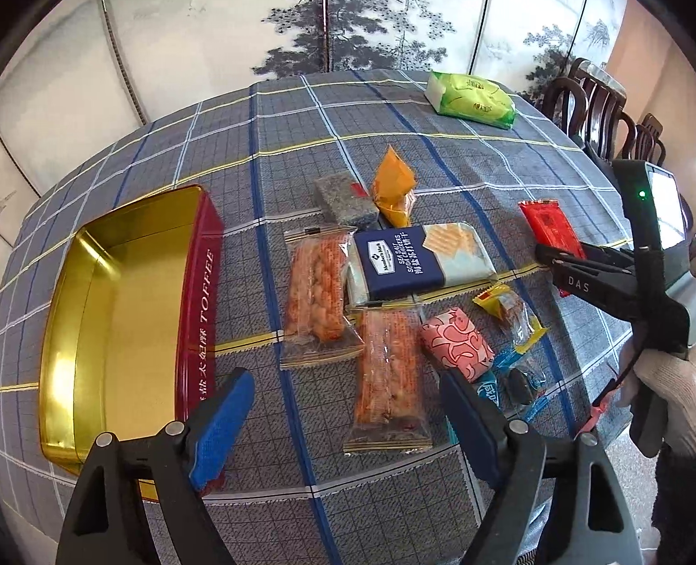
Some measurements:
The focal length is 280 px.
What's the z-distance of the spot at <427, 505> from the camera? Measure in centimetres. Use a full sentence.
The distance between the lens and the spot at <427, 505> is 13.2 centimetres.
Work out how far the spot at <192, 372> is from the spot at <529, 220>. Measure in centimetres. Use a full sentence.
The segment joining the spot at <192, 372> and the spot at <529, 220> has a length of 31.2 centimetres.
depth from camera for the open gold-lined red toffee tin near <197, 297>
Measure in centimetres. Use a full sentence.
From the lens, the open gold-lined red toffee tin near <197, 297> is about 16.6 centimetres away.
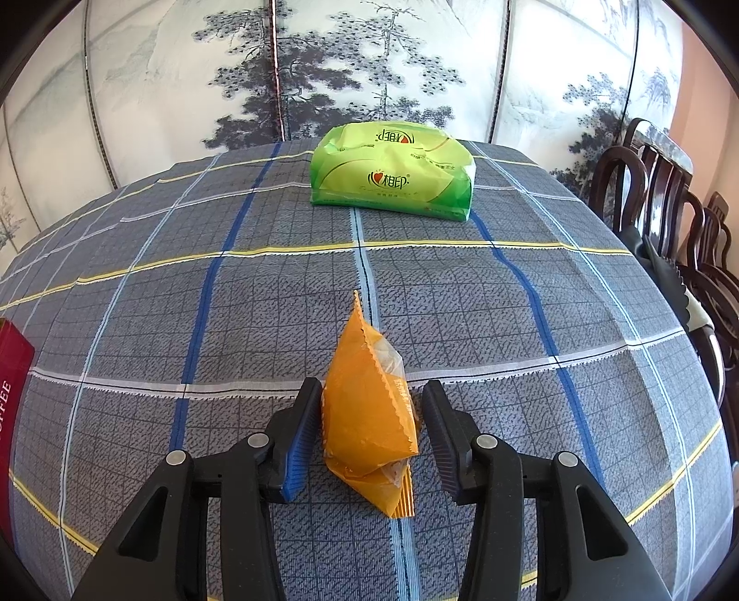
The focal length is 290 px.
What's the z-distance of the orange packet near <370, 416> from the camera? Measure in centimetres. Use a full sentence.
The distance between the lens and the orange packet near <370, 416> is 8.3 centimetres.
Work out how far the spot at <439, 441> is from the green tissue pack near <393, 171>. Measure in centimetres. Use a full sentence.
The segment joining the spot at <439, 441> and the green tissue pack near <393, 171> has a length of 18.9 centimetres.
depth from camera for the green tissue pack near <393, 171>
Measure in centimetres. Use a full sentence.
From the lens, the green tissue pack near <393, 171> is about 19.9 centimetres away.
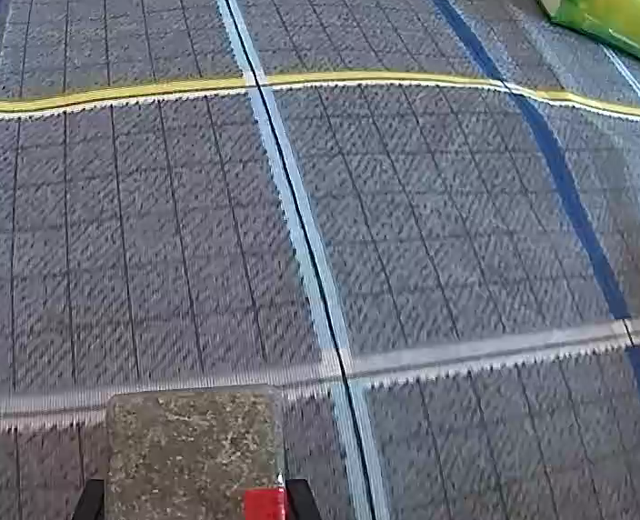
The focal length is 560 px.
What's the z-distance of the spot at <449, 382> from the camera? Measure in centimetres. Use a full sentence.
The distance between the lens and the spot at <449, 382> is 14.6 centimetres.
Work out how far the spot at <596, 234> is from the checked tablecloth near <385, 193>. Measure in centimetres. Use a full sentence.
The segment joining the spot at <596, 234> and the checked tablecloth near <385, 193> has a length of 8.3 centimetres.
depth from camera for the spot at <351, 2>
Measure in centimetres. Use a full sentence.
From the lens, the spot at <351, 2> is about 23.8 centimetres away.
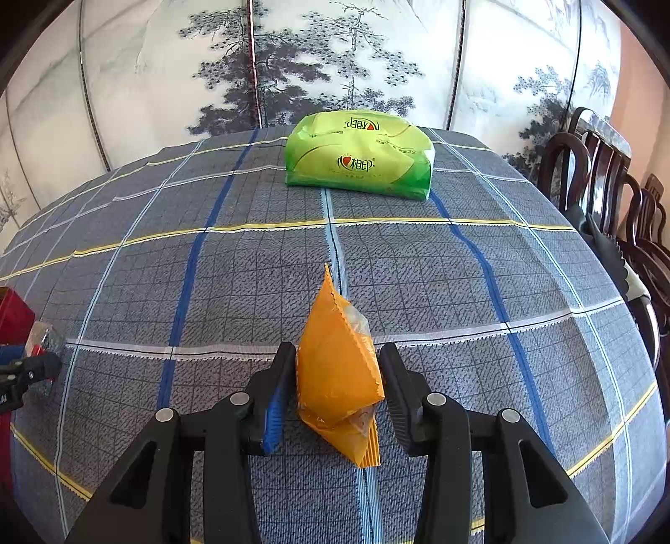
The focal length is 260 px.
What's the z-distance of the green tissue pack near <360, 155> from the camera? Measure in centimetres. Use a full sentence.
The distance between the lens and the green tissue pack near <360, 155> is 19.9 centimetres.
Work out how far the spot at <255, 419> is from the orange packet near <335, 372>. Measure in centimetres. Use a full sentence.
The segment joining the spot at <255, 419> and the orange packet near <335, 372> has a length of 3.1 centimetres.
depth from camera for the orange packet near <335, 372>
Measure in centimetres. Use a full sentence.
From the lens, the orange packet near <335, 372> is about 8.4 centimetres away.
